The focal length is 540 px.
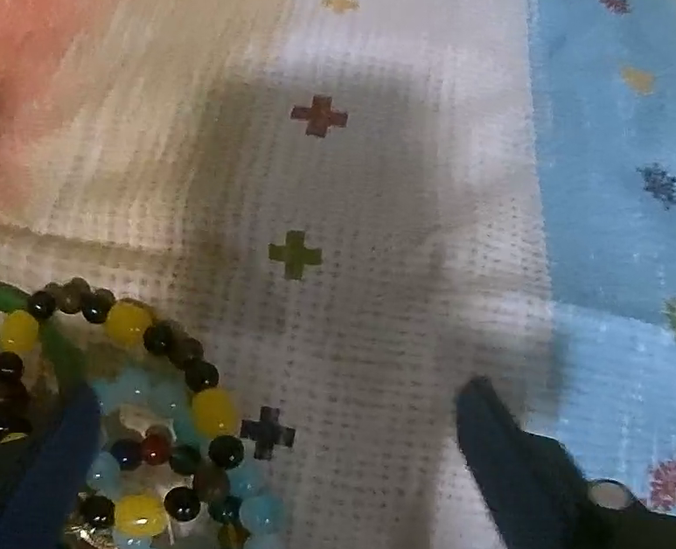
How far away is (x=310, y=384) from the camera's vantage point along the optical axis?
0.513 feet

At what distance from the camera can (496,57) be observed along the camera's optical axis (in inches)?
8.04

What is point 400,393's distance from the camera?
15.6cm

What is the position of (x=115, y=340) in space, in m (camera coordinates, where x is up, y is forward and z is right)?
(-0.021, 0.155, -0.068)

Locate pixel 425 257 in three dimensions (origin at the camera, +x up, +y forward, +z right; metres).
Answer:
(0.005, 0.169, 0.028)

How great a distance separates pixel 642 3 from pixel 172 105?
0.250 m

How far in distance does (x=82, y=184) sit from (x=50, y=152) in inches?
0.85

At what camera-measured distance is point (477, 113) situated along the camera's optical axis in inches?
7.60

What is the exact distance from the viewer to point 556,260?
172 mm

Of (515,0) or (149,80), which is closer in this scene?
(149,80)

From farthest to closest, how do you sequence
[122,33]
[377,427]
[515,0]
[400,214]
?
[515,0] → [122,33] → [400,214] → [377,427]

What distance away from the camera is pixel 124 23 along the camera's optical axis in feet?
0.652

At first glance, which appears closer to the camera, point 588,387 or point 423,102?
point 588,387

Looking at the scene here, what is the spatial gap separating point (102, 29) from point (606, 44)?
23.0 cm

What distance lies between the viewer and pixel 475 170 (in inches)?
7.22

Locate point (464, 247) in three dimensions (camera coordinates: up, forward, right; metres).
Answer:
(0.008, 0.171, 0.041)

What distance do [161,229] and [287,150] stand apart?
51 mm

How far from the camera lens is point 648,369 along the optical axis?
6.36 inches

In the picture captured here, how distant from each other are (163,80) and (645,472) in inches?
8.83

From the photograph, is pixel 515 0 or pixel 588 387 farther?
pixel 515 0

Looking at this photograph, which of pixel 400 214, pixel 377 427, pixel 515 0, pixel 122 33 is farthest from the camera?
pixel 515 0

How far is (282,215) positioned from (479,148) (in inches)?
2.99

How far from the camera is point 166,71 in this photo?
0.628 ft
